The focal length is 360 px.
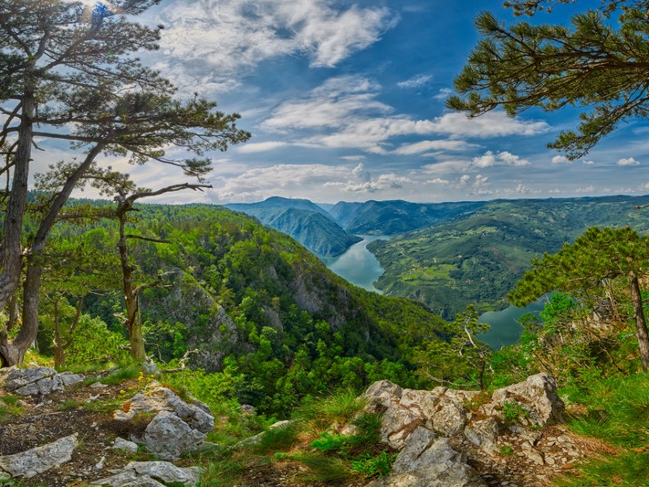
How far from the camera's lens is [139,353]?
1205 centimetres

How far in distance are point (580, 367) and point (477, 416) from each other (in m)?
5.97

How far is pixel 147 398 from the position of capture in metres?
7.44

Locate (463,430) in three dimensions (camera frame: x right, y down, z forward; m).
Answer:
(1.77, 2.38, 4.58)

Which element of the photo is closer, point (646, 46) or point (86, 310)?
point (646, 46)

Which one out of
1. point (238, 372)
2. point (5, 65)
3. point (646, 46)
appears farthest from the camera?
point (238, 372)

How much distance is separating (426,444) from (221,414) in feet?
28.0

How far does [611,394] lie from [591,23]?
198 inches

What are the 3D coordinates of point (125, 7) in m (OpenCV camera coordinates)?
(-5.31, -6.30, 9.90)

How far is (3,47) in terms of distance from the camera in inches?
390

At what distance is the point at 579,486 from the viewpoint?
3171 mm

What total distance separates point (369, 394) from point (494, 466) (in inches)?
80.0

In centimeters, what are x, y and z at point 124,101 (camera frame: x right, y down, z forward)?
(-543, -385, 1008)

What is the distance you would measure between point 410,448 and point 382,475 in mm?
521

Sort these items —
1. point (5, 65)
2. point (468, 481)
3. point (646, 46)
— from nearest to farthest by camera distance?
1. point (468, 481)
2. point (646, 46)
3. point (5, 65)

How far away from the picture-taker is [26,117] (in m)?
10.2

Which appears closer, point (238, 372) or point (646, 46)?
point (646, 46)

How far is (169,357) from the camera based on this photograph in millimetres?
68945

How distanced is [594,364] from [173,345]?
7110cm

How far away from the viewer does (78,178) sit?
39.5 ft

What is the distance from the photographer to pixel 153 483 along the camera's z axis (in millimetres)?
3880

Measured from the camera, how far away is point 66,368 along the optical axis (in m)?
10.8

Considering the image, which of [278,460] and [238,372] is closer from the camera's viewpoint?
[278,460]
